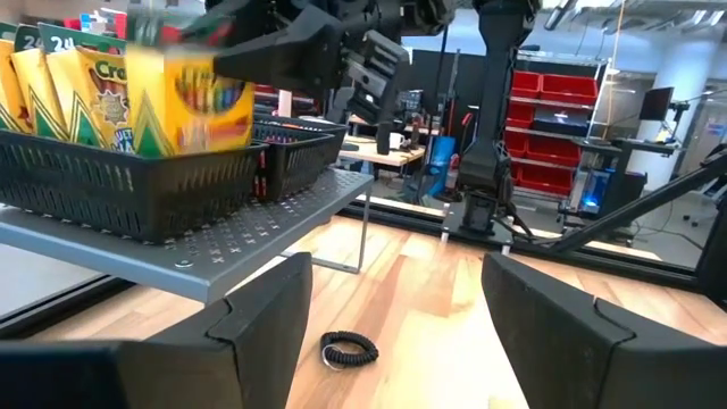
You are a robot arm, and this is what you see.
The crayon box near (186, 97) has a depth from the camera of 0.21 m.
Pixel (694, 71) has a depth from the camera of 3.57 m.
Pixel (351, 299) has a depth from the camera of 0.44 m.
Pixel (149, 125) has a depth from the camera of 0.20 m.
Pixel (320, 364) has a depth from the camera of 0.33 m.
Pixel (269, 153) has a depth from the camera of 0.29 m.
